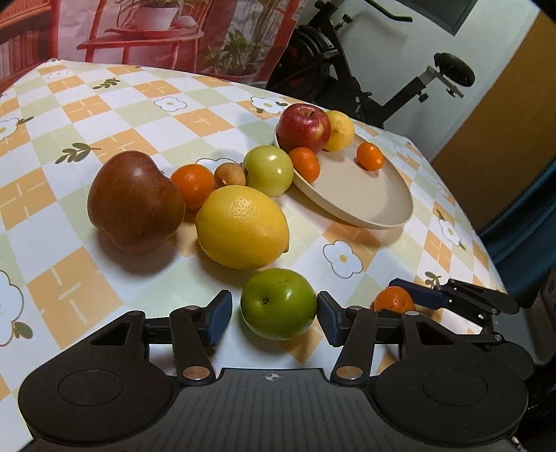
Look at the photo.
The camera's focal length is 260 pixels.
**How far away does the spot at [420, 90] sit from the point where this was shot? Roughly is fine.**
approximately 0.86 meters

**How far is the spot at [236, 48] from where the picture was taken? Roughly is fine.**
approximately 0.86 meters

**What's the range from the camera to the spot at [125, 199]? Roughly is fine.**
approximately 0.13 meters

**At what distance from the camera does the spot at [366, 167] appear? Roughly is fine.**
approximately 0.34 meters

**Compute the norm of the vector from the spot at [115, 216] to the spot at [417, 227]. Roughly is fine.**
approximately 0.34 meters

